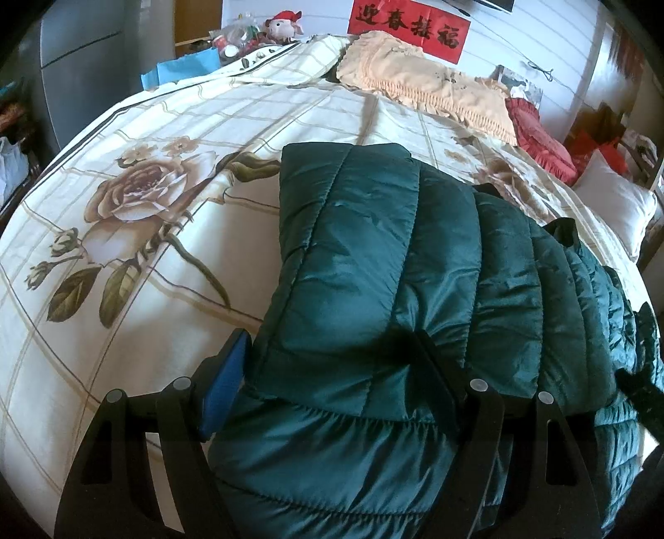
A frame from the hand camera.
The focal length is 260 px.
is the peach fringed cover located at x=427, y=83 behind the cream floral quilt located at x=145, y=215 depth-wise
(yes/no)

Yes.

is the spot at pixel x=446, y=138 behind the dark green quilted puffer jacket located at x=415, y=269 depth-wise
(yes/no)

Yes.

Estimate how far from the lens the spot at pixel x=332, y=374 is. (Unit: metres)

Looking through the camera, the spot at pixel x=332, y=374 is about 0.096 metres away.

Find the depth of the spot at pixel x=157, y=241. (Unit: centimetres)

The distance between the lens and the spot at pixel x=157, y=241 is 16.9 centimetres.

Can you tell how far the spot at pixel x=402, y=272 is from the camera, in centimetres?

Looking through the camera, the spot at pixel x=402, y=272 is about 11.1 centimetres away.

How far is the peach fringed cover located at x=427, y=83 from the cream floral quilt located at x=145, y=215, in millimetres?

The direct distance between the peach fringed cover located at x=427, y=83 and the cream floral quilt located at x=145, y=215 works out to 851 millimetres.

